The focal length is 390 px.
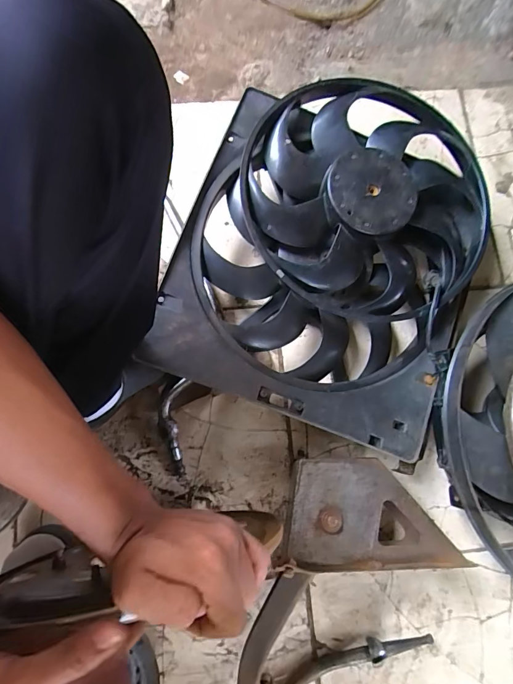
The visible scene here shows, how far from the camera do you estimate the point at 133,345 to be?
48.3 cm

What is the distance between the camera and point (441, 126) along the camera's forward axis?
0.573m

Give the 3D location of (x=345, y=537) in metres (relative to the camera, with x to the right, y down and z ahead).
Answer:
(0.114, 0.250, 0.501)

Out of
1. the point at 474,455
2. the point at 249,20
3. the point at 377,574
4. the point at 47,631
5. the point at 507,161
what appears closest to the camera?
the point at 47,631

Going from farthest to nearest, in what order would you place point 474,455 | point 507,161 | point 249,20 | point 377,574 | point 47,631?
point 249,20, point 507,161, point 377,574, point 474,455, point 47,631

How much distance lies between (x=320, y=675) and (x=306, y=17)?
3.379 feet

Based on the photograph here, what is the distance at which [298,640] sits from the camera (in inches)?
21.23

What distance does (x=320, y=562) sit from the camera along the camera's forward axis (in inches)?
19.32

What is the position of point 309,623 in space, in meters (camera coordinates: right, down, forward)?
(0.074, 0.393, 0.544)

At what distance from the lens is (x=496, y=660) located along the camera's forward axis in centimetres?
53.3

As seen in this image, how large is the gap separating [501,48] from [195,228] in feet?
1.978

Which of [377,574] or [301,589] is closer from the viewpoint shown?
[301,589]

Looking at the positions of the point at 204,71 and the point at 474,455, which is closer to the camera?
the point at 474,455

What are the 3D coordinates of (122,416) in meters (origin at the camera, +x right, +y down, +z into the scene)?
(-0.204, 0.113, 0.595)

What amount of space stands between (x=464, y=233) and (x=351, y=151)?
219 millimetres

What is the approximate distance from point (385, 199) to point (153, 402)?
1.462ft

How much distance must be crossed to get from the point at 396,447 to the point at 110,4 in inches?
21.21

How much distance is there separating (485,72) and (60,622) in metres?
0.918

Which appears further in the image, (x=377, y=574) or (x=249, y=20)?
(x=249, y=20)

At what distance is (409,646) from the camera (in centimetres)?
51.8

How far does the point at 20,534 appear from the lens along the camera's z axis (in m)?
0.545

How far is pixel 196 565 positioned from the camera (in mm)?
262

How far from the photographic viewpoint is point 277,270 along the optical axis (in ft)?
1.714
